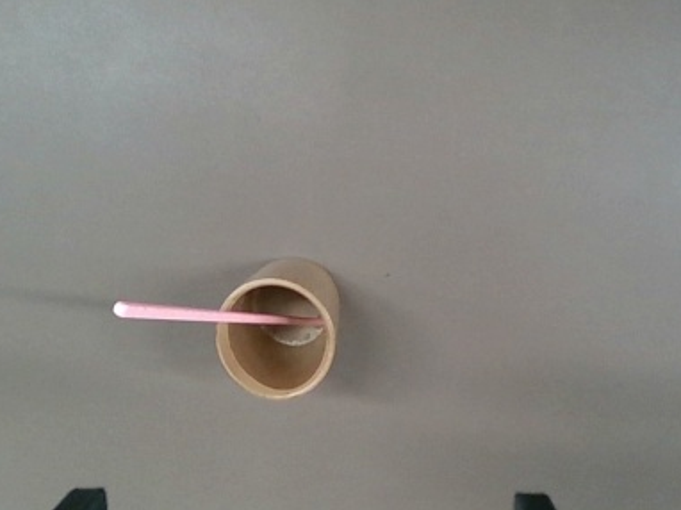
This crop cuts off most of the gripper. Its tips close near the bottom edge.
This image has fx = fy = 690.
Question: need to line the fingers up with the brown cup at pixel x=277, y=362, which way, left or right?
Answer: left

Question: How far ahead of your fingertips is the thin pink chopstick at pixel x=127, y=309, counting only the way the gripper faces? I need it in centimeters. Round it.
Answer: about 21cm

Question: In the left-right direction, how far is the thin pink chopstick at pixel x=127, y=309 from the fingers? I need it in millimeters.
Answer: left by 115mm

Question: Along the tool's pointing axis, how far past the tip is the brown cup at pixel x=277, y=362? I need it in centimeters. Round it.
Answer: about 35cm

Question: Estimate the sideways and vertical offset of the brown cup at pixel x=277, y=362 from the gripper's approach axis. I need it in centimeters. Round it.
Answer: left by 5cm, then down by 6cm

